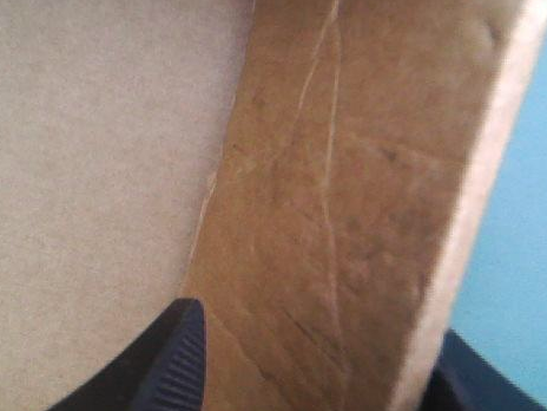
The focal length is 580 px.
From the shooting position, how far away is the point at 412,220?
92 millimetres

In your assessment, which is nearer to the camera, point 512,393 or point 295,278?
point 512,393

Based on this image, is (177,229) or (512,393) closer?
(512,393)

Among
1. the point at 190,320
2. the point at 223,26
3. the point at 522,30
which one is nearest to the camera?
the point at 522,30

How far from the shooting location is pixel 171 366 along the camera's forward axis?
0.313 ft

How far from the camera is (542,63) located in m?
0.182

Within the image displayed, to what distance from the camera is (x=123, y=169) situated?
7.60 inches

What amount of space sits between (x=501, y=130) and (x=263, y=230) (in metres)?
0.071

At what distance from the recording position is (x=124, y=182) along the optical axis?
194 millimetres

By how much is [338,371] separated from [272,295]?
0.102 feet

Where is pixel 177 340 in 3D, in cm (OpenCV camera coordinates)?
(-1.6, 2.3, 9.9)

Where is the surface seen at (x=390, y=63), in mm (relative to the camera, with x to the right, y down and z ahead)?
(21, -26, 103)

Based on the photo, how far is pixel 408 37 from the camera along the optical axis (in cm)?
10.0

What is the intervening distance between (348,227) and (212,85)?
0.315 feet

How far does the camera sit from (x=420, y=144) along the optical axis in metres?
0.093

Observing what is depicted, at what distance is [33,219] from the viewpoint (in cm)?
19.8

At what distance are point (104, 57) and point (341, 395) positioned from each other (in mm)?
136

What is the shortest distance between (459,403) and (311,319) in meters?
0.037

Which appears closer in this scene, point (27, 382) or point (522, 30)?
point (522, 30)

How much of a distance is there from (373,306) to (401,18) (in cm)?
5.1

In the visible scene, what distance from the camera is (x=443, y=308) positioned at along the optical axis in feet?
0.286

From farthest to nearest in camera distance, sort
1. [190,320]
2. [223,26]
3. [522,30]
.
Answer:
[223,26]
[190,320]
[522,30]

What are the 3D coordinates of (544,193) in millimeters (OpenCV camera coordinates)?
(88, -4, 187)
